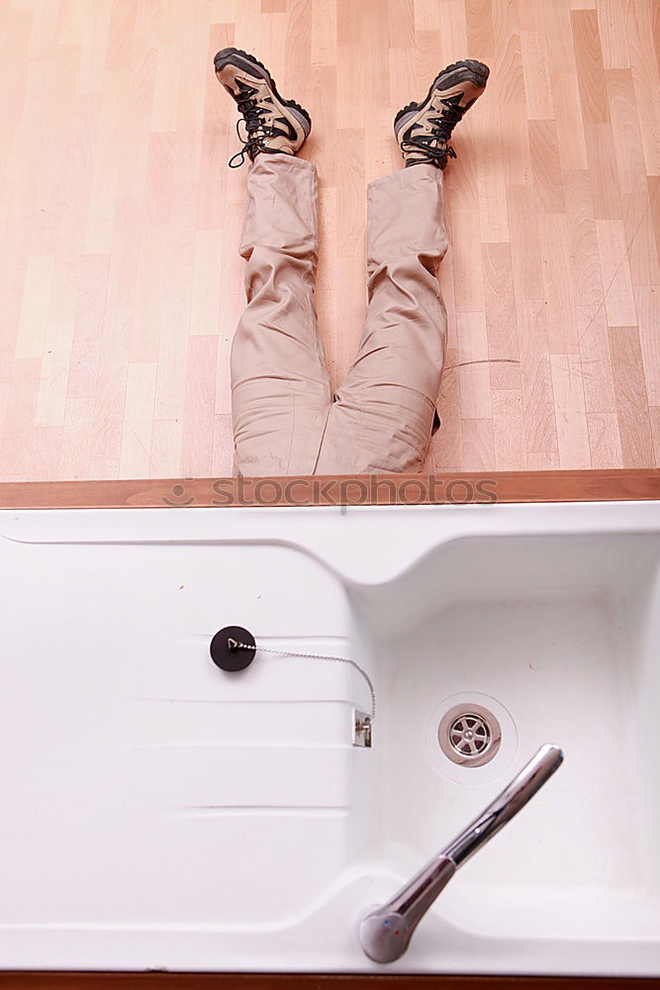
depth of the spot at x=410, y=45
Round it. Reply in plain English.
It's about 267 centimetres away.
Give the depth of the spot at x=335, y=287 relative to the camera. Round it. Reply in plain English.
251 centimetres.
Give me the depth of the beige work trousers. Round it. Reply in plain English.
225 centimetres.
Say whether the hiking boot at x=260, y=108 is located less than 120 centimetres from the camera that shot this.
no
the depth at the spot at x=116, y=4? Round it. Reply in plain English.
279 centimetres.
